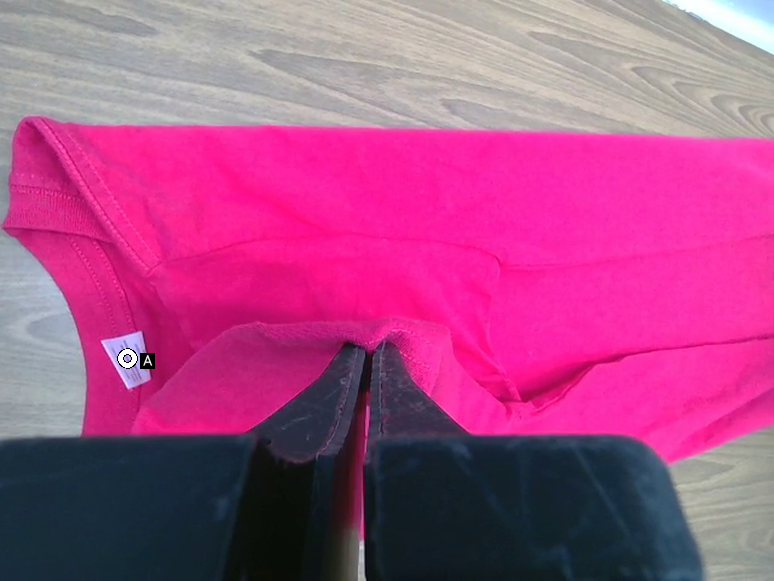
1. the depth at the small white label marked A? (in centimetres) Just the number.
23.1
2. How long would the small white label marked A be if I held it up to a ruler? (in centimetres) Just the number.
2.7
